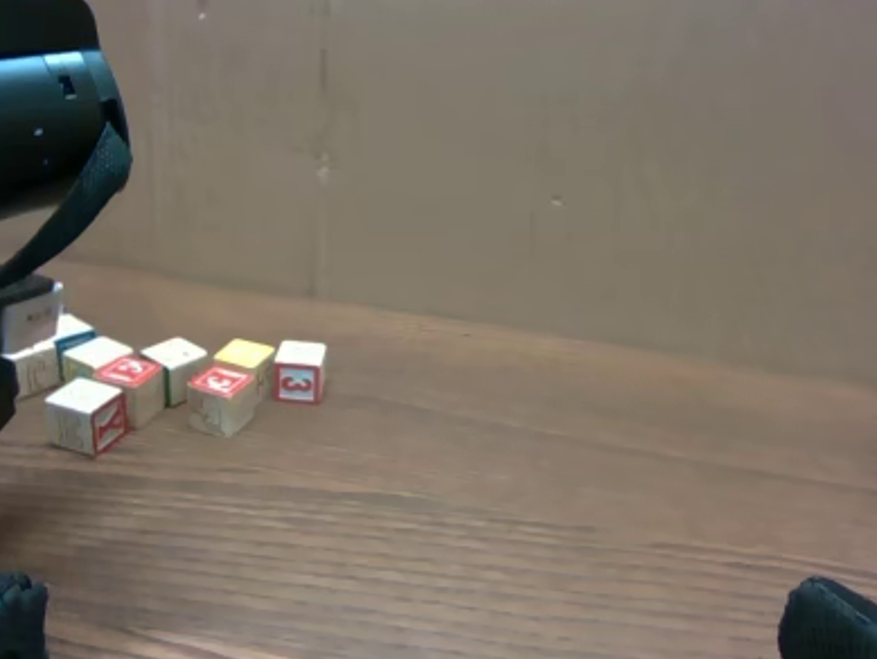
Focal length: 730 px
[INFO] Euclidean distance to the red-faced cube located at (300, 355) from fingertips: 391 millimetres.
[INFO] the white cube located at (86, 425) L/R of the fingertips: Left.
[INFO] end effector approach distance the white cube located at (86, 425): 269 millimetres.
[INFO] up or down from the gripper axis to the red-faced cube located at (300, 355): Down.
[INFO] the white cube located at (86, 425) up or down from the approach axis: Down.
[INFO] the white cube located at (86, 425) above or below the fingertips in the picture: Above.
